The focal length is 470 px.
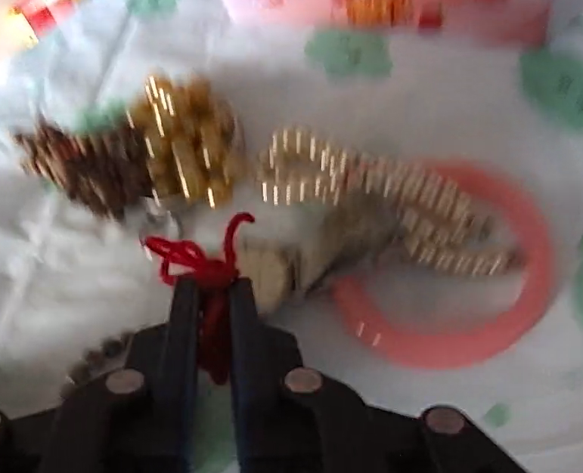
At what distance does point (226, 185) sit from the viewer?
18.5 centimetres

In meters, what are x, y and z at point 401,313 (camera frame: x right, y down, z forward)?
(0.037, 0.026, 0.152)

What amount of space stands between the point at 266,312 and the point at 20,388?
106 millimetres

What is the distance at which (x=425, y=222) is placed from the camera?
16.0 centimetres

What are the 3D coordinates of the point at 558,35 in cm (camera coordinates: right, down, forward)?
(14.8, -9.8, 20.1)

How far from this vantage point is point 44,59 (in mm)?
290

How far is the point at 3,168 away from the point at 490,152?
0.259 meters

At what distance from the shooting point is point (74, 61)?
0.280m

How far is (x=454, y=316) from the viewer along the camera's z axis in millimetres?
147

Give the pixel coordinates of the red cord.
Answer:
(200, 264)

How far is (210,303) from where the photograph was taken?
4.86 inches

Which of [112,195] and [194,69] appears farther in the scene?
[194,69]

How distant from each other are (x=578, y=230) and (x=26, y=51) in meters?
0.384

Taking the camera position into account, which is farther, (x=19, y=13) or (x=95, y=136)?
(x=19, y=13)

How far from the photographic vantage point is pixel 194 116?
0.199m

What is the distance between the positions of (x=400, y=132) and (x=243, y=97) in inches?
3.28

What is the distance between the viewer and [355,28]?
238 millimetres

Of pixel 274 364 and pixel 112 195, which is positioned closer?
pixel 274 364
